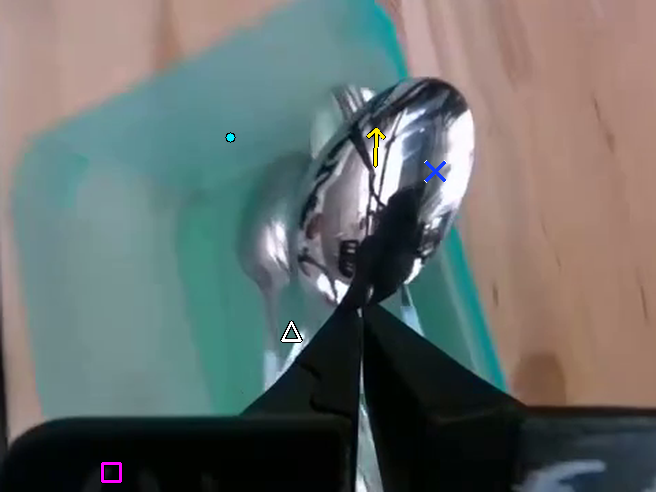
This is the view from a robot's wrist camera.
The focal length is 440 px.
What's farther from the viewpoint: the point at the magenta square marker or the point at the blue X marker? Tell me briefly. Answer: The point at the blue X marker is the more distant one.
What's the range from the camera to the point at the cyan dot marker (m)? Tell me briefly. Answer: It's 0.187 metres away.
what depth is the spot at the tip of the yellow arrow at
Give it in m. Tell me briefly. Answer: The depth is 0.117 metres.
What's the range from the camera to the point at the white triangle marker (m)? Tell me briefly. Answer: It's 0.171 metres away.
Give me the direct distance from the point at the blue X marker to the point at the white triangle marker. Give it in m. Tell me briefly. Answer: Somewhere around 0.087 metres.
